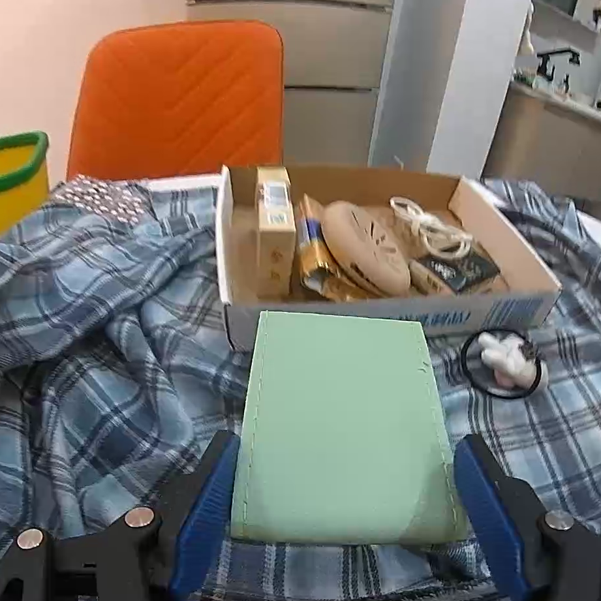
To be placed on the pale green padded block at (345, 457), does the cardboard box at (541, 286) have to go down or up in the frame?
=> down
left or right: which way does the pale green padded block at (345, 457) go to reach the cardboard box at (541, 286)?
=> right
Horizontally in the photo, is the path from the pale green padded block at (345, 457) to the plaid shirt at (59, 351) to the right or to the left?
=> left
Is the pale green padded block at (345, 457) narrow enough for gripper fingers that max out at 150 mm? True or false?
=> True.
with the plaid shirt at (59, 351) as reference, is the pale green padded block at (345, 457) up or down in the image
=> down
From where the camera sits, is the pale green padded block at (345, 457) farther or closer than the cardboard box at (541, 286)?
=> closer
